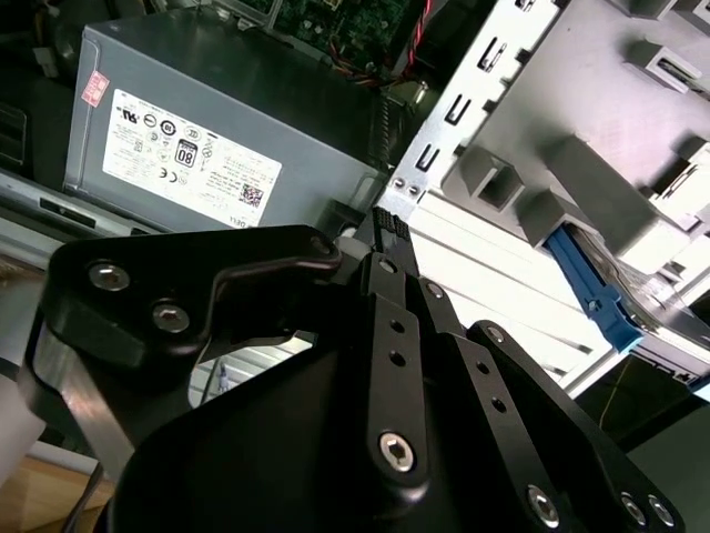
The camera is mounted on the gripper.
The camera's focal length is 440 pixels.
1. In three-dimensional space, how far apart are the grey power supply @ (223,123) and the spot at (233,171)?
22 mm
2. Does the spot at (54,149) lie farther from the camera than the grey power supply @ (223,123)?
yes
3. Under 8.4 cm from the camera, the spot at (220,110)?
no
